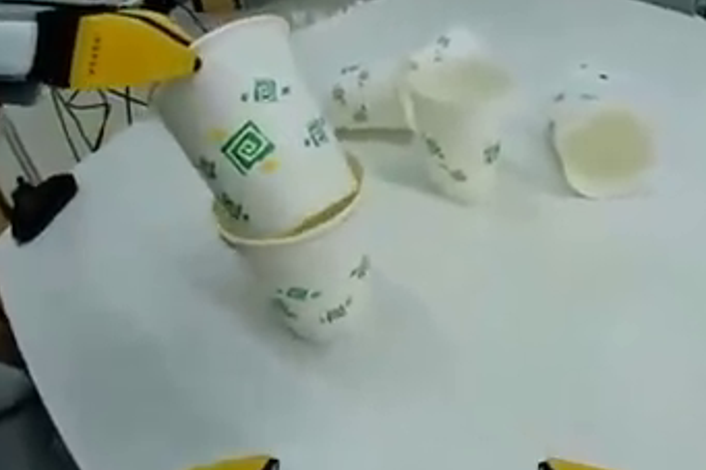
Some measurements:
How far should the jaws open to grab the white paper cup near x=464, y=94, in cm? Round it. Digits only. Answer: 6
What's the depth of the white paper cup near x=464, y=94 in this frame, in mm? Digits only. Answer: 265
